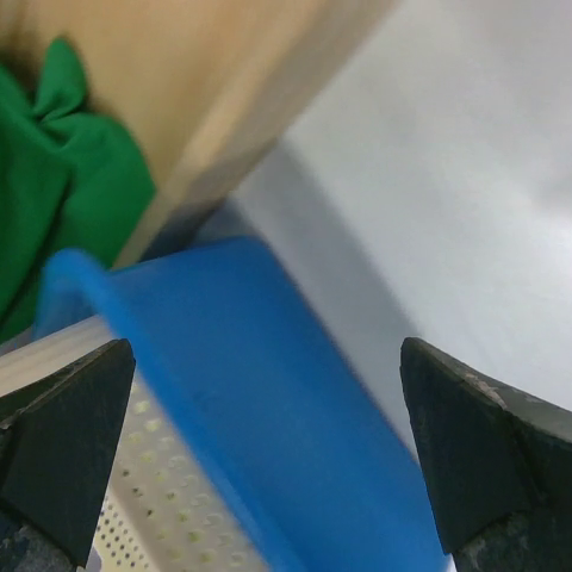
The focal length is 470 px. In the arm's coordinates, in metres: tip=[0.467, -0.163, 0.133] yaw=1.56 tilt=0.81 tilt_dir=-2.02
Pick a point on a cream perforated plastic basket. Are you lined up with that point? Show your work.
Cream perforated plastic basket: at (165, 521)
Spot straight below the gripper: (434, 227)
Gap right in the image ≈ -0.031 m
Gap up in the image ≈ -0.096 m
Image right, in the arm's axes = (cos(yaw), sin(yaw)) = (cos(1.56), sin(1.56)) = (0.011, 1.000)
Image up, in the arm's axes = (-sin(yaw), cos(yaw)) = (-1.000, 0.011)
Move = gap right × image right + gap up × image up = -0.031 × (0.011, 1.000) + (-0.096) × (-1.000, 0.011) = (0.096, -0.032) m
Target = tip + move = (0.467, -0.163) + (0.096, -0.032) = (0.563, -0.195) m
Distance to move = √(0.096² + (-0.032)²) = 0.101 m
Lined up (within 0.02 m)? 0.101 ≥ 0.02, so no
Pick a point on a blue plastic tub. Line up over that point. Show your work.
Blue plastic tub: at (290, 437)
Spot straight below the gripper: (434, 227)
Gap right in the image ≈ -0.022 m
Gap up in the image ≈ -0.099 m
Image right, in the arm's axes = (cos(yaw), sin(yaw)) = (cos(1.56), sin(1.56)) = (0.011, 1.000)
Image up, in the arm's axes = (-sin(yaw), cos(yaw)) = (-1.000, 0.011)
Move = gap right × image right + gap up × image up = -0.022 × (0.011, 1.000) + (-0.099) × (-1.000, 0.011) = (0.099, -0.023) m
Target = tip + move = (0.467, -0.163) + (0.099, -0.023) = (0.566, -0.186) m
Distance to move = √(0.099² + (-0.023)²) = 0.102 m
Lined up before moving (within 0.02 m)? 0.102 ≥ 0.02, so no
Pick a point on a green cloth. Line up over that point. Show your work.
Green cloth: at (0, 179)
Spot straight below the gripper: (434, 227)
Gap right in the image ≈ -0.336 m
Gap up in the image ≈ -0.034 m, ignoring height (the point only appears above the landing spot because of the viewpoint)
Image right, in the arm's axes = (cos(yaw), sin(yaw)) = (cos(1.56), sin(1.56)) = (0.011, 1.000)
Image up, in the arm's axes = (-sin(yaw), cos(yaw)) = (-1.000, 0.011)
Move = gap right × image right + gap up × image up = -0.336 × (0.011, 1.000) + (-0.034) × (-1.000, 0.011) = (0.030, -0.336) m
Target = tip + move = (0.467, -0.163) + (0.030, -0.336) = (0.497, -0.499) m
Distance to move = √(0.030² + (-0.336)²) = 0.337 m
Lined up before moving (within 0.02 m)? 0.337 ≥ 0.02, so no
